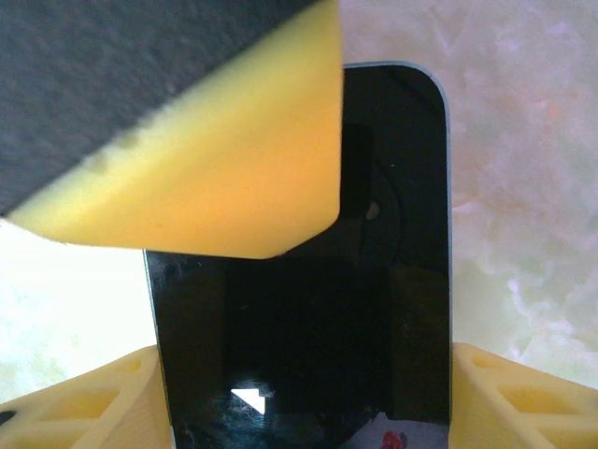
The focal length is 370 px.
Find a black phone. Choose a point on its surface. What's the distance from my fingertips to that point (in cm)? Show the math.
Where the fingertips would meet: pixel (308, 367), depth ≈ 9.3 cm
Black phone: pixel (287, 350), depth ≈ 8.5 cm
Forward = object depth - fingertip depth = 8.5 - 9.3 = -0.8 cm
Right of the fingertips ≈ -0.5 cm
Down from the fingertips ≈ -0.7 cm
Straight-line distance = sqrt(forward^2 + right^2 + down^2) = sqrt((-0.8)^2 + (-0.5)^2 + (-0.7)^2) = 1.2 cm
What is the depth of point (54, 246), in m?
0.175
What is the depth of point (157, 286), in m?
0.084
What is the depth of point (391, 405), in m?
0.086
